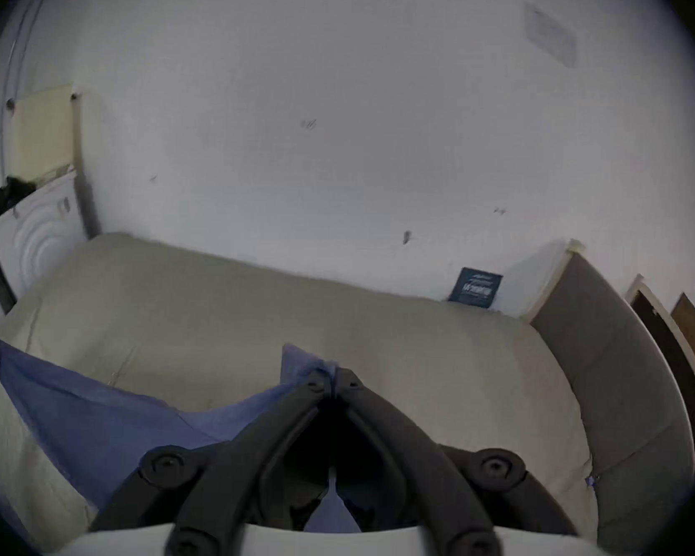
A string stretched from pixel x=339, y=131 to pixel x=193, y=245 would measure 69.7 centimetres.
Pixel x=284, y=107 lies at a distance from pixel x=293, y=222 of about 34.8 centimetres.
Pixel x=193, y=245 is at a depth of 80.4 centimetres.
